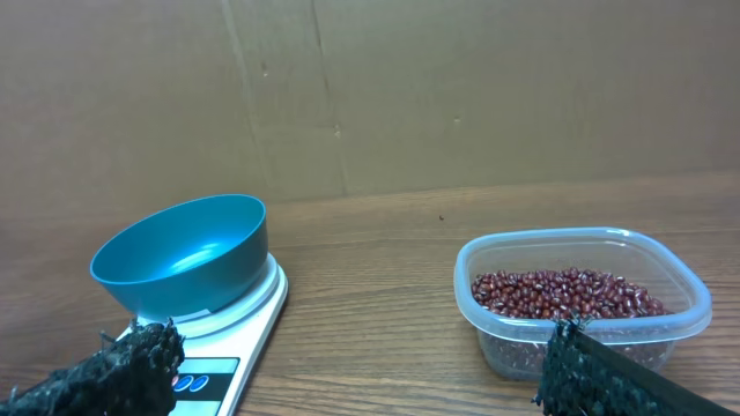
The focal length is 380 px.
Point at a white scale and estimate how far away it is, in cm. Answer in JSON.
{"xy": [227, 334], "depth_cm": 34.6}
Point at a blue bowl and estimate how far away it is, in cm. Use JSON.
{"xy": [193, 237], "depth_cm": 44.4}
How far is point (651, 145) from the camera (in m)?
0.538
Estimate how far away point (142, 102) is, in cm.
64.7
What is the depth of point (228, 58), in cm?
59.1
